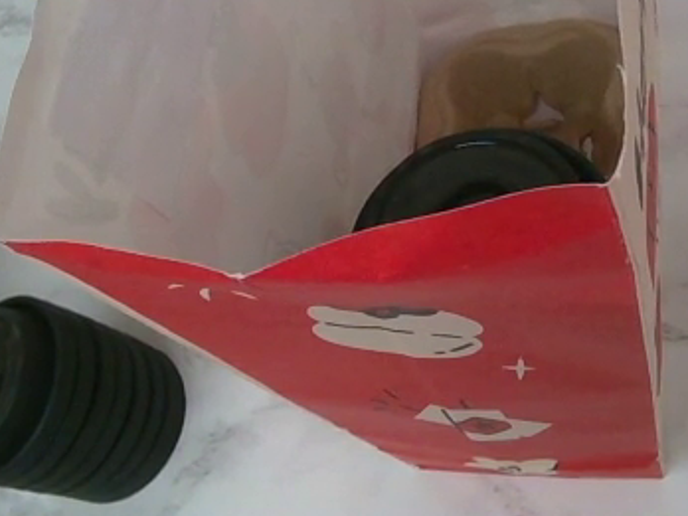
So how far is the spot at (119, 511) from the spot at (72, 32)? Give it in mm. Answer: 314
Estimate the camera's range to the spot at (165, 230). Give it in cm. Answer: 19.1
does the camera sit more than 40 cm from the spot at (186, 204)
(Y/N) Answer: N
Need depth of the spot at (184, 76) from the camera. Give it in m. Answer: 0.205
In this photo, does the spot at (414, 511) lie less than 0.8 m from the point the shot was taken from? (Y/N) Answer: Y
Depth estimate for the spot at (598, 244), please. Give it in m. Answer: 0.110
